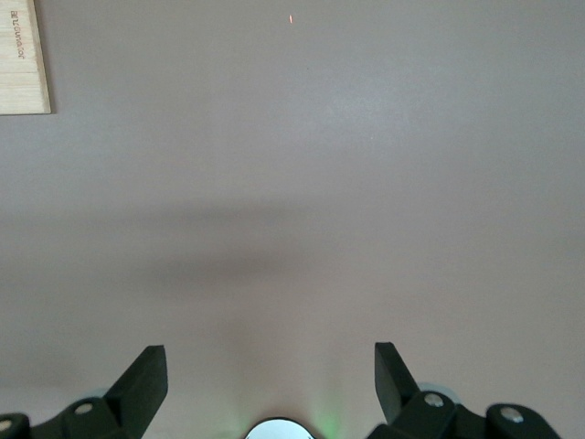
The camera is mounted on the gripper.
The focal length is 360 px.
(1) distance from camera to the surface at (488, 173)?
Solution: 596 mm.
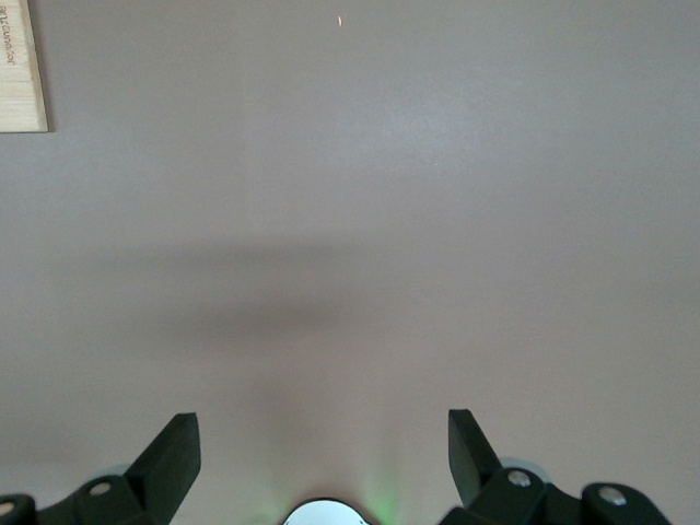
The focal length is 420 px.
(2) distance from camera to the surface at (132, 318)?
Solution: 647 mm.
